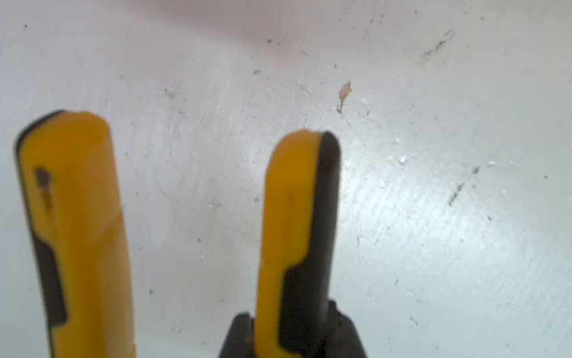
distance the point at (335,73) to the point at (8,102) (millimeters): 119
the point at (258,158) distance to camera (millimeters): 166
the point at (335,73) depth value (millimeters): 150
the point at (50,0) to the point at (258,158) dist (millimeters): 87
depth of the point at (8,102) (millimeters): 159
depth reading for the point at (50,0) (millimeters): 141
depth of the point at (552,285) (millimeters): 190
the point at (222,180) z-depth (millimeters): 171
